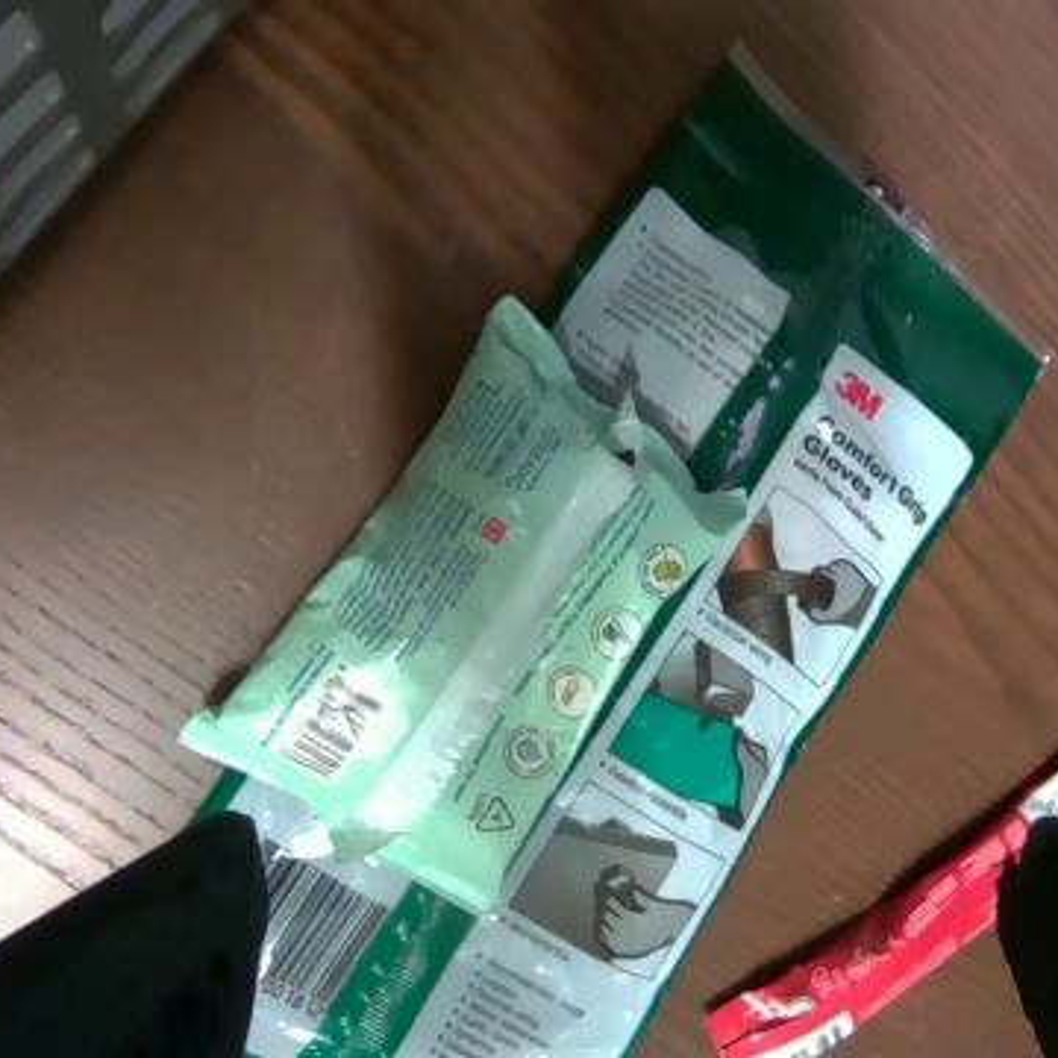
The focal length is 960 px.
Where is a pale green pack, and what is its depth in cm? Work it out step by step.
Location: (418, 700)
Endpoints: (333, 821), (634, 415)
Size in the image = √((634 - 333)² + (821 - 415)²) = 505 px
Physical size ≈ 12.0 cm
Depth = focal length × physical size / size in the image = 960 × 12.0 / 505 = 22.8 cm
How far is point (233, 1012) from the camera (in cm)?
9.2
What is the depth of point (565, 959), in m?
0.251
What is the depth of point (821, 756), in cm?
29.3
